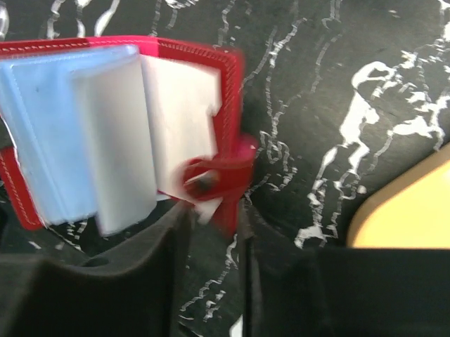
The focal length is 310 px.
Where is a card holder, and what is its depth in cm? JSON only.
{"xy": [27, 81], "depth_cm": 13.6}
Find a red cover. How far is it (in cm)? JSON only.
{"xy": [230, 163], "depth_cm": 14.7}
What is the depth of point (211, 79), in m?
0.142
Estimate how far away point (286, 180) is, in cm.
19.3
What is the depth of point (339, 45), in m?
0.180
